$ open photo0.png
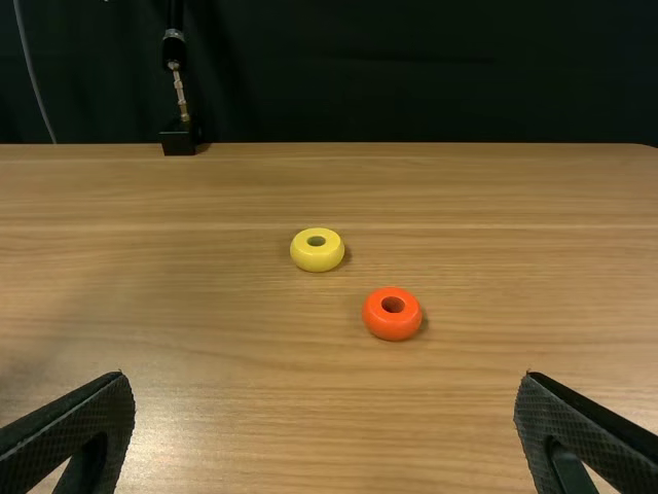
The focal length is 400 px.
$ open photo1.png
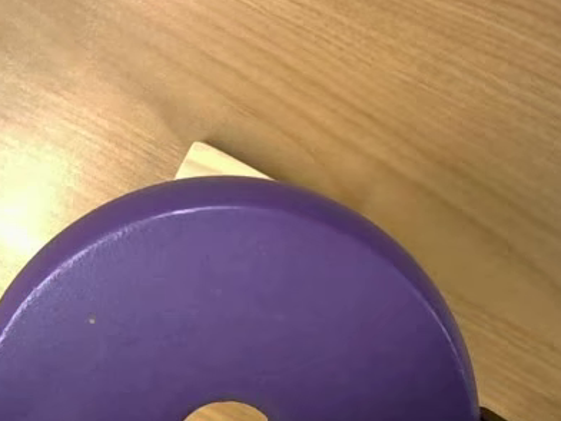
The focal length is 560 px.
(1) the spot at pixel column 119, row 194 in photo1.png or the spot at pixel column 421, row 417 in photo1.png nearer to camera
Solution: The spot at pixel column 421, row 417 in photo1.png
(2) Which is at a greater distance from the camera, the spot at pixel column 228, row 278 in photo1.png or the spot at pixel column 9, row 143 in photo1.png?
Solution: The spot at pixel column 9, row 143 in photo1.png
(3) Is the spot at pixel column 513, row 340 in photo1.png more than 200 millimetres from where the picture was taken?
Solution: Yes
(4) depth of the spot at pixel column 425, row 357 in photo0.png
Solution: Approximately 280 millimetres
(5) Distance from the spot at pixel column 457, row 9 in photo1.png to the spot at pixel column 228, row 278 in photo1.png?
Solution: Approximately 261 millimetres
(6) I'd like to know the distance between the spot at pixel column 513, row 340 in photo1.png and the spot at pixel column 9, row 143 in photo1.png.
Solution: Approximately 285 millimetres
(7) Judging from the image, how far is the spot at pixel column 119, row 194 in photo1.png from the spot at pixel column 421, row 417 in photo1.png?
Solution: Approximately 229 millimetres
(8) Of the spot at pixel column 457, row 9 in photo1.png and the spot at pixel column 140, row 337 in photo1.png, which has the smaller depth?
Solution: The spot at pixel column 140, row 337 in photo1.png
